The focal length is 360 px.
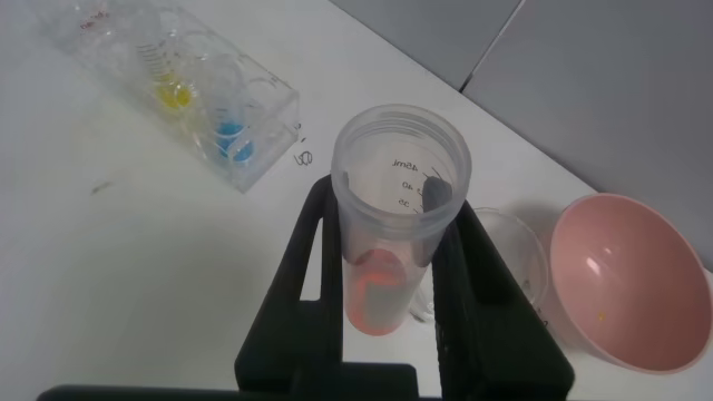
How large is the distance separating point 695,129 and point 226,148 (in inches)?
15.76

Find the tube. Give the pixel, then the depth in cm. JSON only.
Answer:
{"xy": [393, 233], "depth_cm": 9.3}

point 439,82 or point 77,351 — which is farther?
point 439,82

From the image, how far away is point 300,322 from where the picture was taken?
0.240ft

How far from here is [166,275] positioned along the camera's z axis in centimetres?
30.4

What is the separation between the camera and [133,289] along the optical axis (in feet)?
0.97

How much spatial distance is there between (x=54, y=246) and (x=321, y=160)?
241mm

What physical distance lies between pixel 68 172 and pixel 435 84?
388mm

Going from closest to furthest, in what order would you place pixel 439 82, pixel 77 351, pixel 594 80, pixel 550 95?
pixel 77 351 → pixel 594 80 → pixel 550 95 → pixel 439 82

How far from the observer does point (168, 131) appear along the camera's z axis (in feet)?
1.15

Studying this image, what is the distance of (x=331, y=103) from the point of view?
0.40 m

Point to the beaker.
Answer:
(507,262)

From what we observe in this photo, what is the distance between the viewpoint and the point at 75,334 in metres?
0.28

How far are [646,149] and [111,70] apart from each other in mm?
536

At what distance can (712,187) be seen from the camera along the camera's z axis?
13.24 inches

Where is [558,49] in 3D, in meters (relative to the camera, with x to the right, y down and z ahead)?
(0.188, -0.142, 0.329)

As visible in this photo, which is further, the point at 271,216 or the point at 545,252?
the point at 271,216

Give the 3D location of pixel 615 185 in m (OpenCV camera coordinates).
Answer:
(0.289, -0.021, 0.397)

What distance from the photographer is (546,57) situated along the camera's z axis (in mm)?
341
